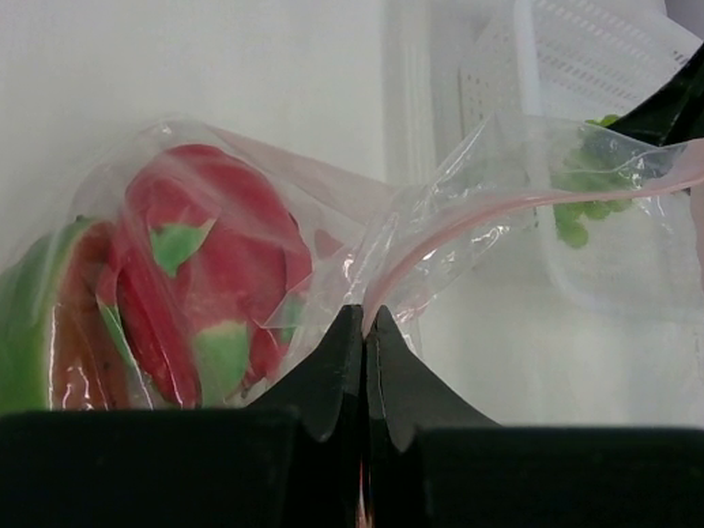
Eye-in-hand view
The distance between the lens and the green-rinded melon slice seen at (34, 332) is 8.1 inches.
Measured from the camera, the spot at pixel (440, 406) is 3.2 inches away.
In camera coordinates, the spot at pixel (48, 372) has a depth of 8.1 inches.
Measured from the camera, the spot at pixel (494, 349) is 16.3 inches away.
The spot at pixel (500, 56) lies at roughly 14.9 inches from the camera.
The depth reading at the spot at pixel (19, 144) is 10.6 inches.
